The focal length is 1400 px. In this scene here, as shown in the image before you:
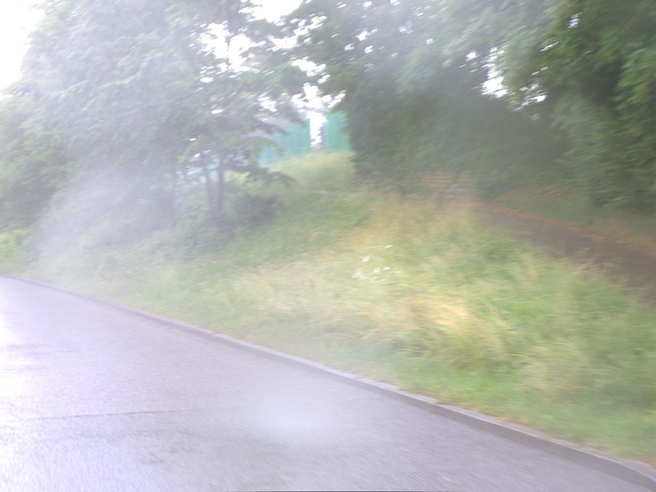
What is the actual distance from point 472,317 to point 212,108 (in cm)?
1728

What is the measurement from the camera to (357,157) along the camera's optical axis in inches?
1719

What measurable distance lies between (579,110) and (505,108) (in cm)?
338

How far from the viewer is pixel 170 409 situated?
11.0 meters

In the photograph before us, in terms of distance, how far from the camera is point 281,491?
25.1 feet

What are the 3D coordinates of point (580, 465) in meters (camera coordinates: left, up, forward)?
(-1.49, -1.29, 8.29)

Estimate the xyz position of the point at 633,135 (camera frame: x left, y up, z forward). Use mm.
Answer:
(-4964, 1778, 22790)

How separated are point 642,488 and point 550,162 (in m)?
22.2

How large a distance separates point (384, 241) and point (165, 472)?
37.3 ft

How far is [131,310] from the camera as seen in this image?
2267cm

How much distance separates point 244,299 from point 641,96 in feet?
22.1

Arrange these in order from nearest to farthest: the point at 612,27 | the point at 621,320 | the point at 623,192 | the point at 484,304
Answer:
the point at 621,320
the point at 484,304
the point at 612,27
the point at 623,192

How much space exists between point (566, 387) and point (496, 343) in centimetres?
212

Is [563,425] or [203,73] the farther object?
[203,73]

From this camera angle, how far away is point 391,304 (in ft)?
47.8

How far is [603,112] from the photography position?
23.9 metres

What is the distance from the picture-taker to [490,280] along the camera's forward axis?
13604 mm

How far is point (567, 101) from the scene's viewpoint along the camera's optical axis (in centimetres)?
2657

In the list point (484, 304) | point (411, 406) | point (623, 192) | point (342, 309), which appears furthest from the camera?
point (623, 192)

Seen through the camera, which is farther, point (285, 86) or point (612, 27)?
point (285, 86)

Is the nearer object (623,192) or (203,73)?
(623,192)

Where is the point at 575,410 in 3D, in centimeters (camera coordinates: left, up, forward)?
(-161, -107, 918)

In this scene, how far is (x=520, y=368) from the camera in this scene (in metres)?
11.2
